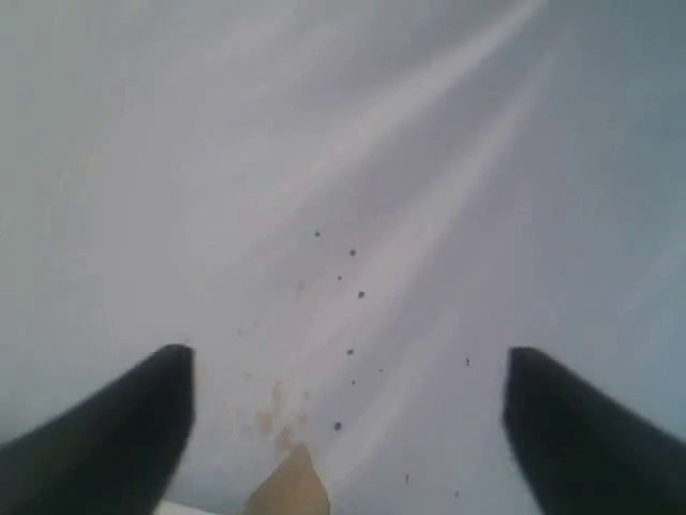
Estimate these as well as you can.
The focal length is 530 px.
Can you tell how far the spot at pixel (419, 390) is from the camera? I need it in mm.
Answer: 769
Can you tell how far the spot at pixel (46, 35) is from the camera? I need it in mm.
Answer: 764
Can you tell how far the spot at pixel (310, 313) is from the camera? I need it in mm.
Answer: 769
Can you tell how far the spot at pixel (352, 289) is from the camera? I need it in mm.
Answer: 771
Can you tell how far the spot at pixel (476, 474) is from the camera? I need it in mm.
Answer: 765
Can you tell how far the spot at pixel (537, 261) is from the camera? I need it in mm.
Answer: 774
